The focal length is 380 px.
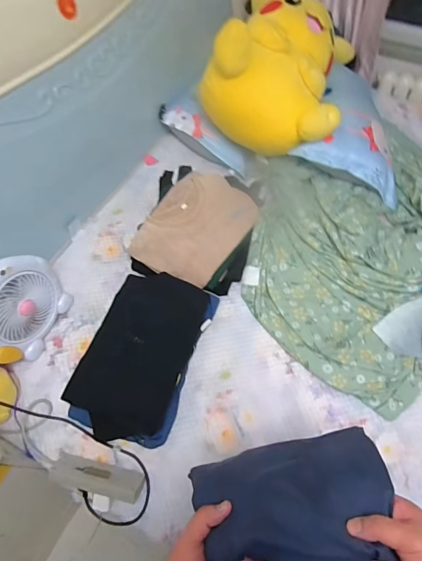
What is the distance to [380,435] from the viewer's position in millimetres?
947

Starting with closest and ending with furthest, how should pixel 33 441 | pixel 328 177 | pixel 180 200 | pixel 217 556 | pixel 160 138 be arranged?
pixel 217 556 → pixel 33 441 → pixel 180 200 → pixel 328 177 → pixel 160 138

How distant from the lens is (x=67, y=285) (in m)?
1.19

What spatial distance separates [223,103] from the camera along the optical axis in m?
1.19

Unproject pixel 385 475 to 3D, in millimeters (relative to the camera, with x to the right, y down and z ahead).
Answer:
(214, 239, 459)

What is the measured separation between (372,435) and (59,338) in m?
0.89

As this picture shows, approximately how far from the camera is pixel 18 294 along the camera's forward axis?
1009 mm

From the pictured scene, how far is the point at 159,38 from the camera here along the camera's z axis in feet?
4.19

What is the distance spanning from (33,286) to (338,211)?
0.95 meters

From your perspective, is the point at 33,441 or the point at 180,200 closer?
the point at 33,441

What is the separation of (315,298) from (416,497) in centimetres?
54.2

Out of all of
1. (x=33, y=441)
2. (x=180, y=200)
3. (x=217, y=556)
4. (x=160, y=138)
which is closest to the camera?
(x=217, y=556)

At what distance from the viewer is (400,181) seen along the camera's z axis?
4.372 feet

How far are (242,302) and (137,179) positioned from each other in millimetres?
623

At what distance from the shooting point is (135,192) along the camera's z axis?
1345 millimetres

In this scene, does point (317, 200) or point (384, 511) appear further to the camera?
point (317, 200)

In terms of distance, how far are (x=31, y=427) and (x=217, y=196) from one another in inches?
32.65

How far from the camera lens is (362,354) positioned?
3.374ft

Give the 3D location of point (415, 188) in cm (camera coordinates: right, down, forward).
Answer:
(70.4, -31.9, 125.8)

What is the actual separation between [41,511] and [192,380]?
643mm

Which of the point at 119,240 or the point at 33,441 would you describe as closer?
the point at 33,441

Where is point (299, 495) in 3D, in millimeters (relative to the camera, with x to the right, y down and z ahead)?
(104, 251, 445)

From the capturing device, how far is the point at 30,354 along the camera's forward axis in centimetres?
106.4
